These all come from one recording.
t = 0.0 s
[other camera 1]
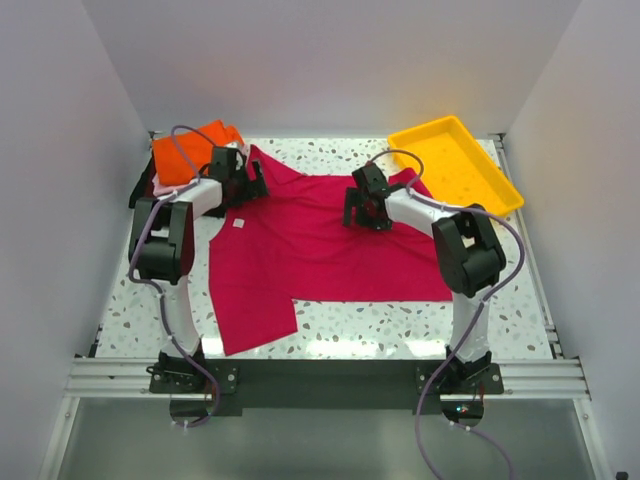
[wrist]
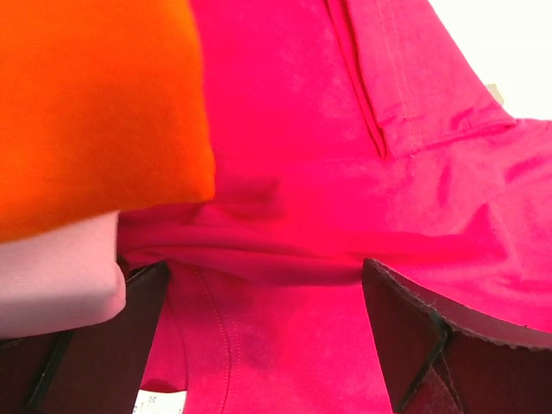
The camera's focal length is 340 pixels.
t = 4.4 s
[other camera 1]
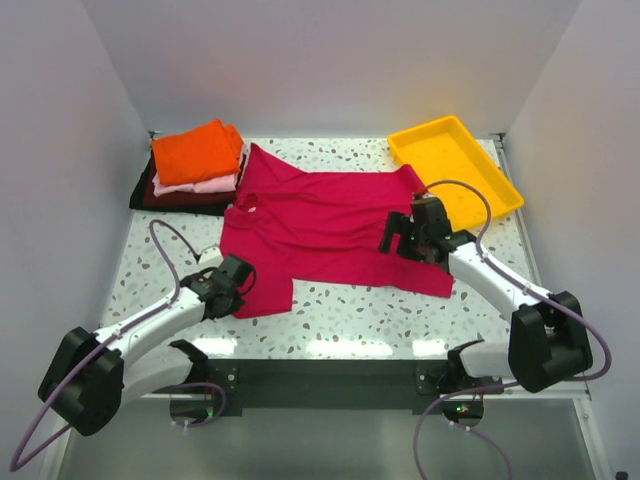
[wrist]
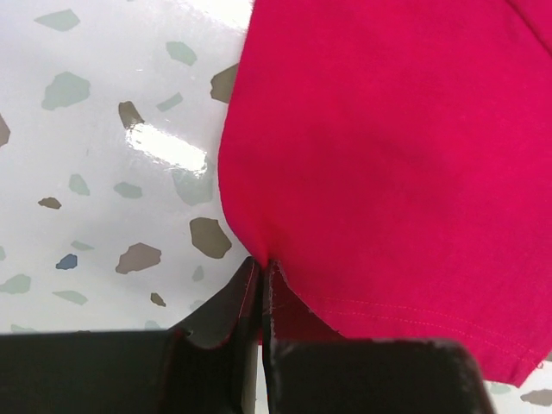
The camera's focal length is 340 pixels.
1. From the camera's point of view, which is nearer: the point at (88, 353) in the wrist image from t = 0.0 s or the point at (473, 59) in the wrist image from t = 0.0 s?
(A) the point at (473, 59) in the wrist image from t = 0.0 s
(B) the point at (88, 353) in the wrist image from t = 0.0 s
B
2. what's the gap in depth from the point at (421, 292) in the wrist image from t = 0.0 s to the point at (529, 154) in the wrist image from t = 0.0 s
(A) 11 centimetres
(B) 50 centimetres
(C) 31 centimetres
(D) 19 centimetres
A
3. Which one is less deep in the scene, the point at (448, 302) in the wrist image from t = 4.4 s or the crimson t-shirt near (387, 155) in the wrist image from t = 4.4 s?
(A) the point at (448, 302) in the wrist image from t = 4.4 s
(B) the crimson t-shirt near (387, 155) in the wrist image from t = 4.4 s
B
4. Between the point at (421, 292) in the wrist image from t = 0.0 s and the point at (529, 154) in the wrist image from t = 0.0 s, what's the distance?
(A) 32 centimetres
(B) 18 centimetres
B
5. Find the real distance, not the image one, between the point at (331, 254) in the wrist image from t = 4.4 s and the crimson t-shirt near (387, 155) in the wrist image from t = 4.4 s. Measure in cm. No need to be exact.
5 centimetres
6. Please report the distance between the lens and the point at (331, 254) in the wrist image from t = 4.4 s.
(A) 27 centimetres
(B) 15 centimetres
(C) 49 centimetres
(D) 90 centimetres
B
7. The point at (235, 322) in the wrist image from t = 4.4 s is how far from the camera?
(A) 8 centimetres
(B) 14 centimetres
A
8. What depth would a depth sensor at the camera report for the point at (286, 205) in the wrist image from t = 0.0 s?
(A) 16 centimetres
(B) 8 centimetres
A
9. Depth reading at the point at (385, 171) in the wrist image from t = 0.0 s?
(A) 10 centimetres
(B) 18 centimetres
B
